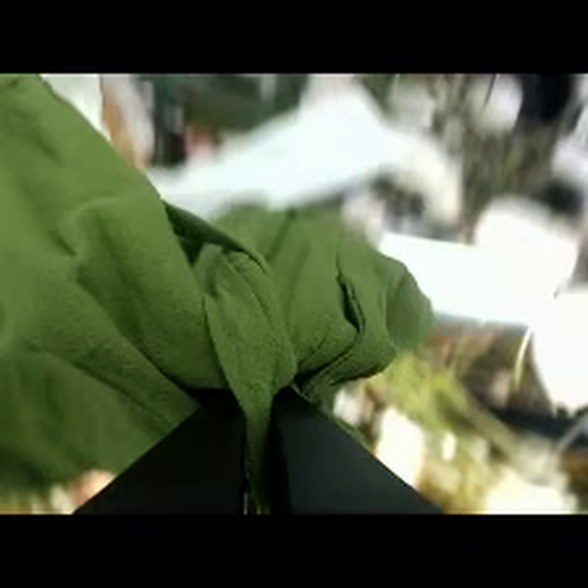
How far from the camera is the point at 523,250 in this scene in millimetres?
471

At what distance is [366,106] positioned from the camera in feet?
1.68

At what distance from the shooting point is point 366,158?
1.642 feet

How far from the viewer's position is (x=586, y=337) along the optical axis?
452mm

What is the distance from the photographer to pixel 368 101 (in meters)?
0.51

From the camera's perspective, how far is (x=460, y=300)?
46.5 cm

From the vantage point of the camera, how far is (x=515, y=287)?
1.525 ft
